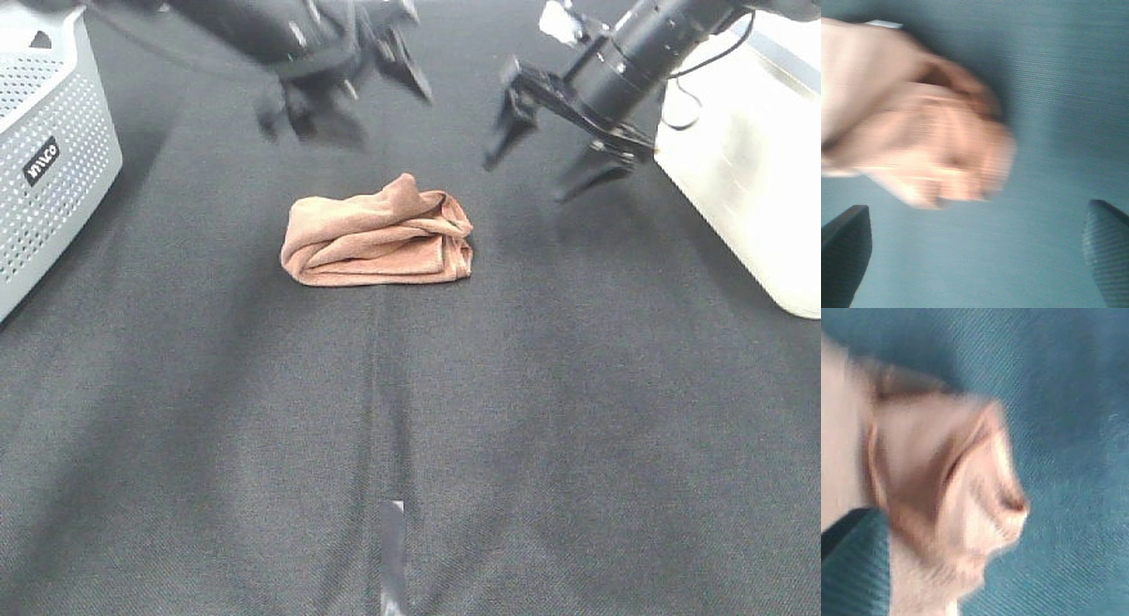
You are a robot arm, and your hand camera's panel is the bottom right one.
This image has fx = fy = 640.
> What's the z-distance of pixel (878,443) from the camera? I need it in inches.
11 in
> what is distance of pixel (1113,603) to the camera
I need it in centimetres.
35 cm
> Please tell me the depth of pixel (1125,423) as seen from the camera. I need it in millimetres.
356 mm
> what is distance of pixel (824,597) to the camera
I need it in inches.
4 in
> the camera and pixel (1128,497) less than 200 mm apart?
No
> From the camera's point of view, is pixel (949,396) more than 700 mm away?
No
